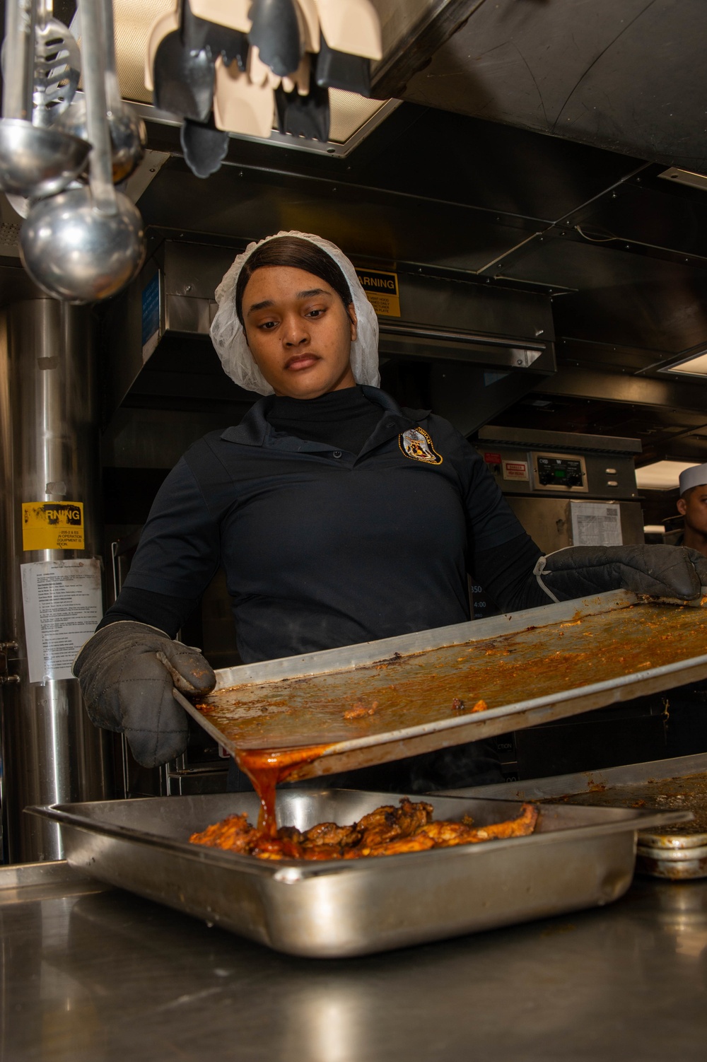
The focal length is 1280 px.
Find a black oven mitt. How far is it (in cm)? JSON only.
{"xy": [141, 686], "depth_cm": 145.6}
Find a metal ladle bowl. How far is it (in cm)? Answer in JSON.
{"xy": [82, 245], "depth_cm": 94.2}
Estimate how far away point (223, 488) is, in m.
1.864
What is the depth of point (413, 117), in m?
2.035
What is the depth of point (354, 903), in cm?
98.6
